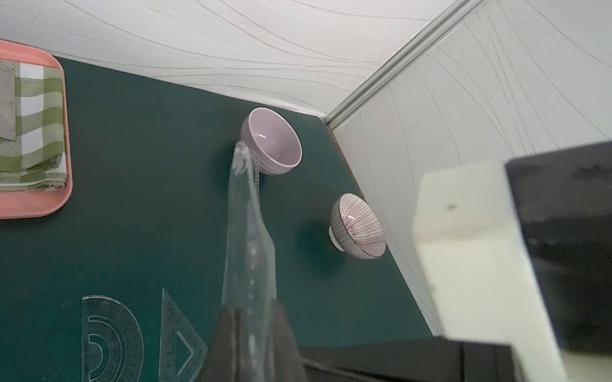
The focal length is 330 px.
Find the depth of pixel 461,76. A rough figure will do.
71 centimeters.
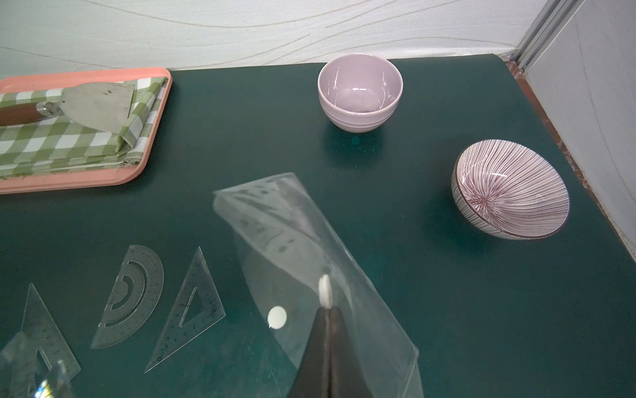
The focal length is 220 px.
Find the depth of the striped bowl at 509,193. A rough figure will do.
28 centimeters.
